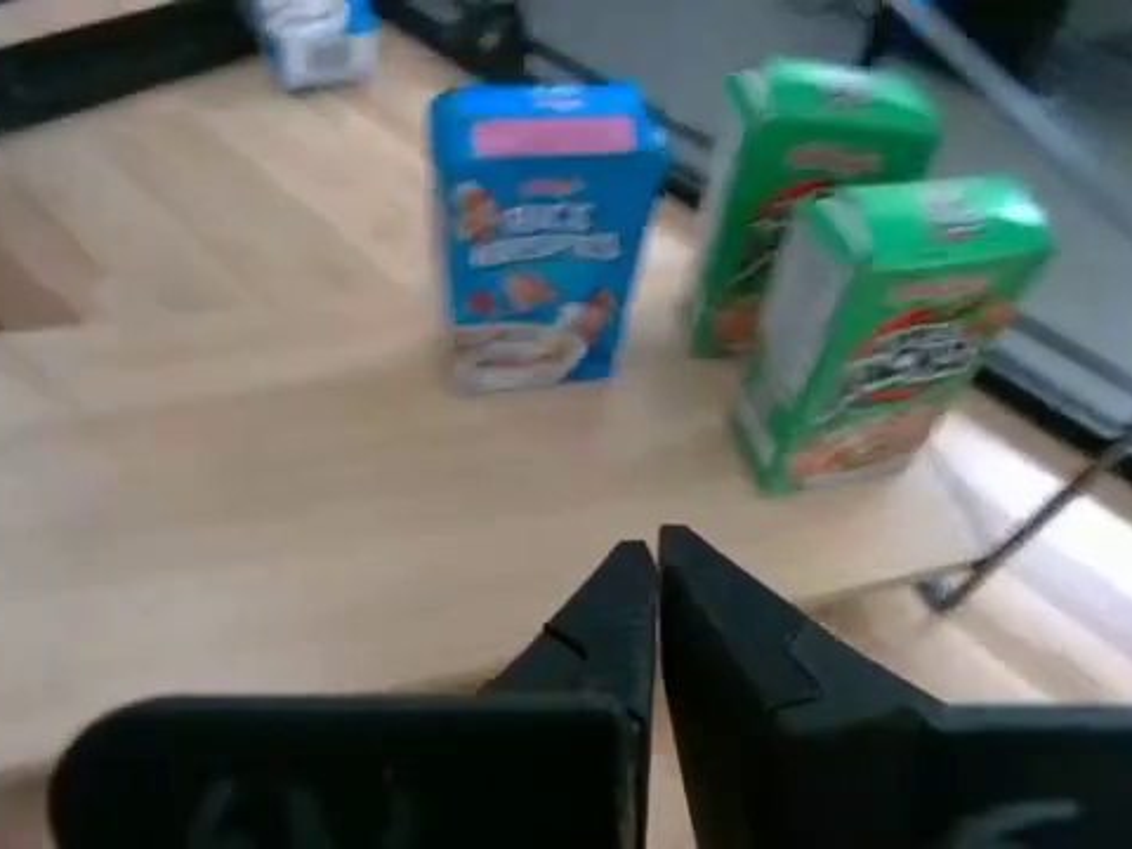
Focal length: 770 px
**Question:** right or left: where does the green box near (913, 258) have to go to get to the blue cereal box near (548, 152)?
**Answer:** Left

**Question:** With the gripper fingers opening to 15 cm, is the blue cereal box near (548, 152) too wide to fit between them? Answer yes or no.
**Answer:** No

